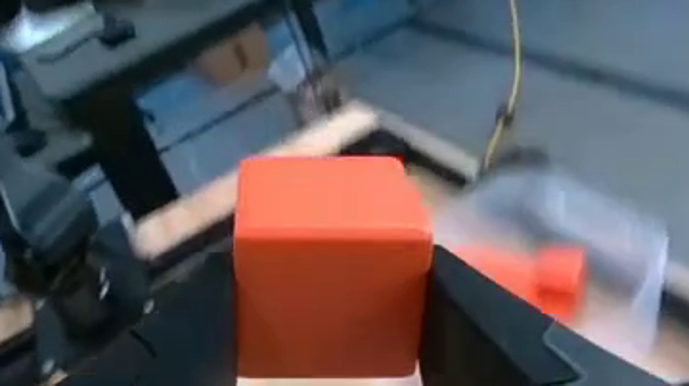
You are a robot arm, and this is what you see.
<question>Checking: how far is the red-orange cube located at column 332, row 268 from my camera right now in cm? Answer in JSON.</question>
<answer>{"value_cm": 9.4}</answer>
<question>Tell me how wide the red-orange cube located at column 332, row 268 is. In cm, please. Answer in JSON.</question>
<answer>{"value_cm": 3.0}</answer>
